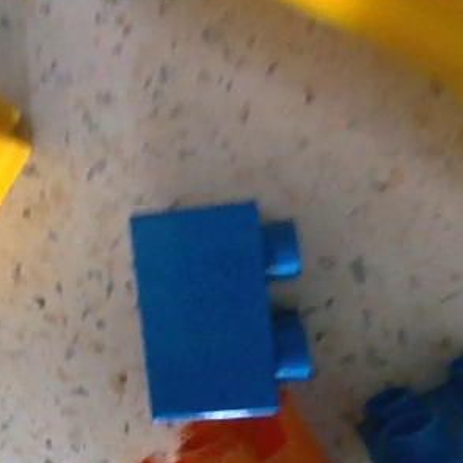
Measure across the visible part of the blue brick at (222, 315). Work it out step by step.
Real size ≈ 3.1 cm
Edges: (210, 206), (234, 418)
Size in pixels = √((234 - 210)² + (418 - 206)²) = 213 px
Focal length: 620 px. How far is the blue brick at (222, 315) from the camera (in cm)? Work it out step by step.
Distance from the camera = focal length · real size / size in pixels = 620 · 3.1 / 213 = 9.0 cm
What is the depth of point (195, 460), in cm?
9.3
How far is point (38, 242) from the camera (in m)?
0.126
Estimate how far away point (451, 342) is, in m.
0.115
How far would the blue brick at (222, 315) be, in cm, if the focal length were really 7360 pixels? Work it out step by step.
Distance from the camera = focal length · real size / size in pixels = 7360 · 3.1 / 213 = 107.1 cm
